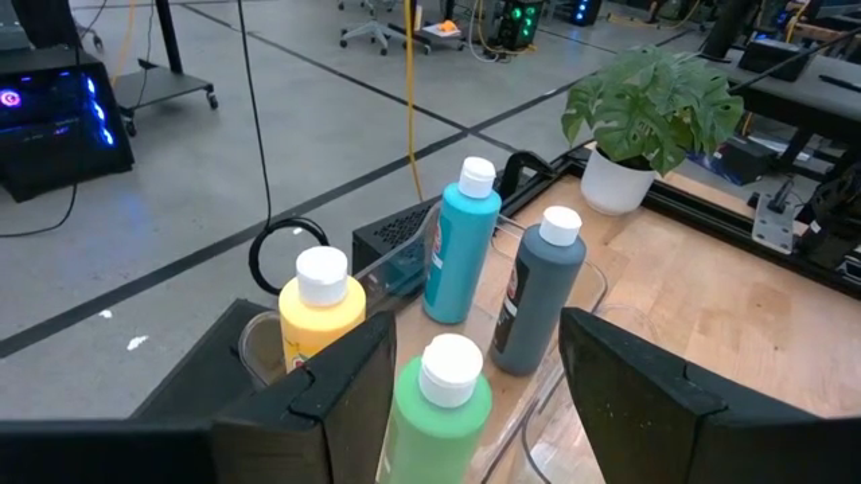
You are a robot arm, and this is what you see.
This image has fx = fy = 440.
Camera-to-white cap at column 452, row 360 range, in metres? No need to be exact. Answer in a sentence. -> The camera is separated from the white cap at column 452, row 360 by 0.19 m.
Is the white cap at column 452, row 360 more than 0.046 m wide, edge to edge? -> no
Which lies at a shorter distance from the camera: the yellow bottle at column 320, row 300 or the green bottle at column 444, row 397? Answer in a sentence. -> Comparing the yellow bottle at column 320, row 300 and the green bottle at column 444, row 397, the smaller distance from the camera belongs to the green bottle.
